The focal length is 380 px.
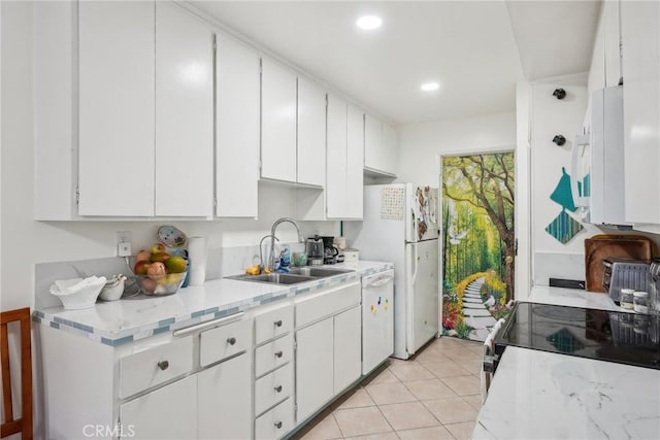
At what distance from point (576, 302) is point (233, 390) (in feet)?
5.84

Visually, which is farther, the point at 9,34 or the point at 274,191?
the point at 274,191

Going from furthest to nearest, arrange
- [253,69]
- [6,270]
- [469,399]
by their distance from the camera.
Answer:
[469,399] > [253,69] > [6,270]

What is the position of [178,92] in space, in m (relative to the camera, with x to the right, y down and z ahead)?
(-0.76, -0.64, 1.90)

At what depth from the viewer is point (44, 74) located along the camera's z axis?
159cm

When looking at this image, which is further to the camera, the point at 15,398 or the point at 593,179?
the point at 15,398

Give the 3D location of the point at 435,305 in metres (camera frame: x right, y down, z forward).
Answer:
(1.17, 0.95, 4.19)

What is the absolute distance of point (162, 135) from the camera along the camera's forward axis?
1823 mm

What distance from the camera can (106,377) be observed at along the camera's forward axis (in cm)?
132

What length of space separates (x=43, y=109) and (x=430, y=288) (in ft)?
11.6

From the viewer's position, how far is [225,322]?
1.75 m

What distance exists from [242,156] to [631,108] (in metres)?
1.85

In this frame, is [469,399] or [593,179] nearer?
[593,179]

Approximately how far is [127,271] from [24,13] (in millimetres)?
1213

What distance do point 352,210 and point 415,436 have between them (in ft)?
5.97

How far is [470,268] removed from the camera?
416 centimetres

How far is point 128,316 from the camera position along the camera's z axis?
151 cm

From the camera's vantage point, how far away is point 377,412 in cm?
260

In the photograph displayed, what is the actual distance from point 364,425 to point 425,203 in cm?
215

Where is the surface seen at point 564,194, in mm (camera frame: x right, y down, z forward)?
(1557, -171, 2514)

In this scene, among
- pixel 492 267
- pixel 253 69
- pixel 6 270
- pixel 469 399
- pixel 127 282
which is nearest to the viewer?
pixel 6 270

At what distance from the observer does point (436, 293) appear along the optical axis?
4215 millimetres

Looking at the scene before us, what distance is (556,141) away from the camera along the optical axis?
2.53 metres
